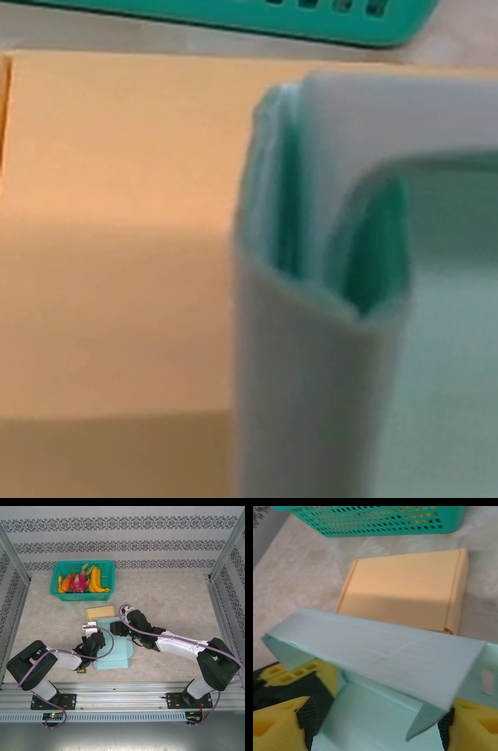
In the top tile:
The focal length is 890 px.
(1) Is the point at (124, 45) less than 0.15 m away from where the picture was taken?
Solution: No
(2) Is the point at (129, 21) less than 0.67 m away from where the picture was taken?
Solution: Yes
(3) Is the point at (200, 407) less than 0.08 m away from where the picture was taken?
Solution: No
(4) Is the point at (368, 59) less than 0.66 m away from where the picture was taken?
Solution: Yes
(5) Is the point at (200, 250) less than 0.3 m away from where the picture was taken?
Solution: Yes
